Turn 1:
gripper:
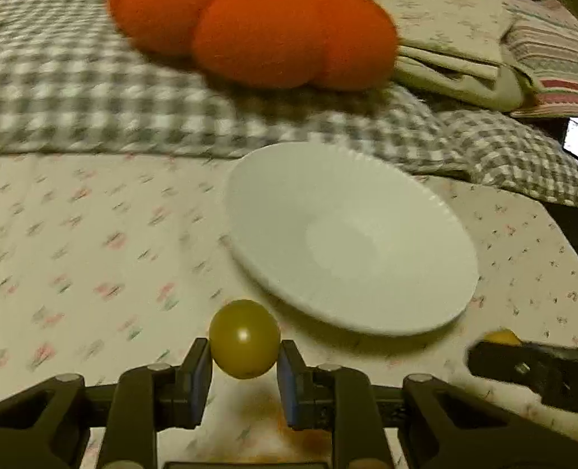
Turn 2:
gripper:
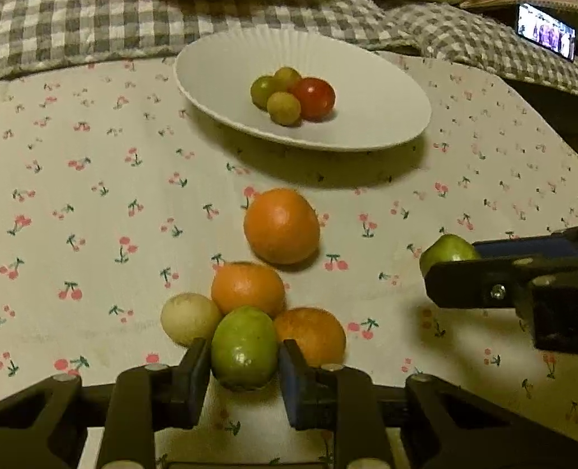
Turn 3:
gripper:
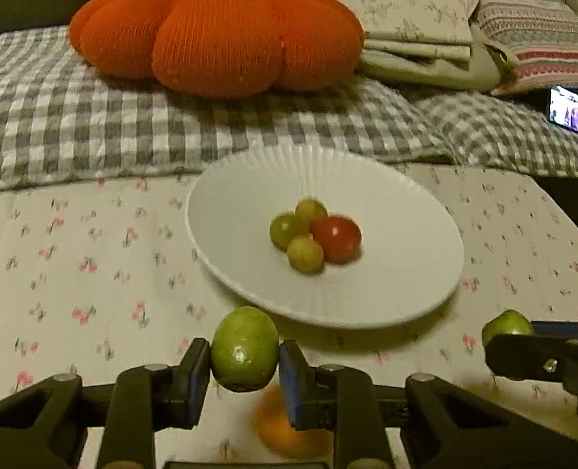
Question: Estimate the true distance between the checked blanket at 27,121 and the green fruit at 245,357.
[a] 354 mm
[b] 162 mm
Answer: [a] 354 mm

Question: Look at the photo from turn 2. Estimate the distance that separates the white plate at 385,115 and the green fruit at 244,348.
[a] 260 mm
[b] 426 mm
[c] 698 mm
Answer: [a] 260 mm

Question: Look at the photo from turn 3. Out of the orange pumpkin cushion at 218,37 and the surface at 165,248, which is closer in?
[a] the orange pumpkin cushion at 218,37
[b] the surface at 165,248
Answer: [b] the surface at 165,248

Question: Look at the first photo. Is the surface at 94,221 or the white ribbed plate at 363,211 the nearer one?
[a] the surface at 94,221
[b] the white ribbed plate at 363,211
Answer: [a] the surface at 94,221

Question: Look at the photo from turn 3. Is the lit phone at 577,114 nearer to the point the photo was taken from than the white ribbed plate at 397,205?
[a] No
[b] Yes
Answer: [a] No

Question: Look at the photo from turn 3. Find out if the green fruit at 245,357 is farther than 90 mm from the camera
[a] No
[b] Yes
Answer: [b] Yes

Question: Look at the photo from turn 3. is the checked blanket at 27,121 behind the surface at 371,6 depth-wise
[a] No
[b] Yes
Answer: [a] No

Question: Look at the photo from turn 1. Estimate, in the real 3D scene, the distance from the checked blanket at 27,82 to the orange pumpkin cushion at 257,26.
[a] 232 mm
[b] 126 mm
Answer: [a] 232 mm

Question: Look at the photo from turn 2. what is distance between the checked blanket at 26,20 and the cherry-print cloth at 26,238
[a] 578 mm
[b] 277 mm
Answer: [b] 277 mm

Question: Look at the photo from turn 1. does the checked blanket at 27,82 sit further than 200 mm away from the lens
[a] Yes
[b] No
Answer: [a] Yes

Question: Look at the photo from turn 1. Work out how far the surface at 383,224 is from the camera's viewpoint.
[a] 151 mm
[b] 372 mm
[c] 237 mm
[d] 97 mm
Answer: [b] 372 mm

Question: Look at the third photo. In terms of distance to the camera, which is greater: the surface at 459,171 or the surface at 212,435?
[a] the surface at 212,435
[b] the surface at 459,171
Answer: [b] the surface at 459,171

